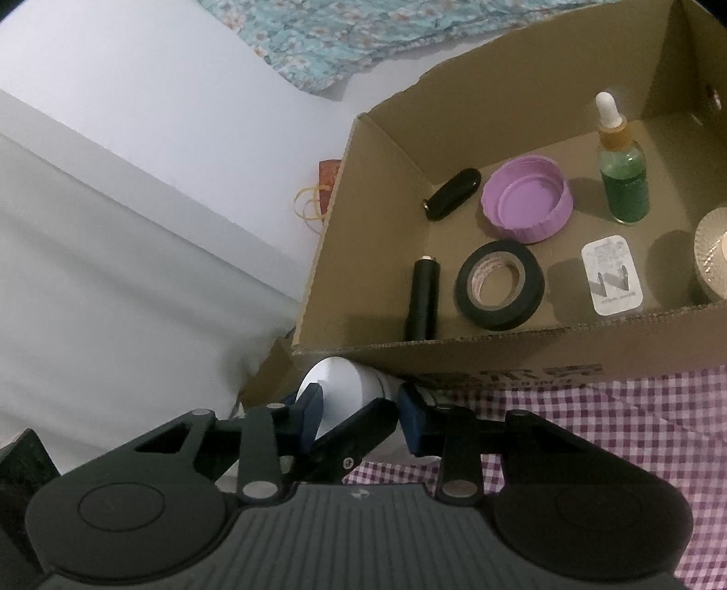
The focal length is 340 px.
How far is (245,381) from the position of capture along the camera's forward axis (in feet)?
3.577

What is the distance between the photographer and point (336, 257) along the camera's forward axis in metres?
0.212

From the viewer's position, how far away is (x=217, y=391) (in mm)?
1017

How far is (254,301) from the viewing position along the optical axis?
1.100m

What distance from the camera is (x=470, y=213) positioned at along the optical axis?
0.276 meters

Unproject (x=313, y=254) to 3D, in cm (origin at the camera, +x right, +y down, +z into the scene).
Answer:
(-13.0, -10.7, 88.3)

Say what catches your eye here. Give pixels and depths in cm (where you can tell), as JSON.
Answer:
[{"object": "box", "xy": [501, 345], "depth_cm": 11.7}, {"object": "purple lid", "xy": [528, 199], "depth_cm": 22.6}, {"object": "pale roll", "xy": [716, 258]}, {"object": "white power adapter", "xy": [613, 281], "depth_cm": 13.2}, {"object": "white cap", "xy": [345, 386], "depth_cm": 13.8}]

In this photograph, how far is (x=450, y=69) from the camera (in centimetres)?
21.0

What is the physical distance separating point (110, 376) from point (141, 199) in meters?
0.509

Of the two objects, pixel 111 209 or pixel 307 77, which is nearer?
pixel 111 209

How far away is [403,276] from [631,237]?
0.172 meters

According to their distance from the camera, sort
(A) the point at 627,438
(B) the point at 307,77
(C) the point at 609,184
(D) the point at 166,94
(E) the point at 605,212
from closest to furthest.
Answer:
(A) the point at 627,438, (C) the point at 609,184, (E) the point at 605,212, (D) the point at 166,94, (B) the point at 307,77

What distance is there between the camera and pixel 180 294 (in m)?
0.938

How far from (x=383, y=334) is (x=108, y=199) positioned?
3.085ft

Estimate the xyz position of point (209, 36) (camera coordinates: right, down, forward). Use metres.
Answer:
(-0.426, -0.731, 0.677)

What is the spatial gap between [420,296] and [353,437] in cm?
15.5

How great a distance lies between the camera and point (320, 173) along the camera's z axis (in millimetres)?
854

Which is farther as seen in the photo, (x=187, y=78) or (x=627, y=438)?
(x=187, y=78)
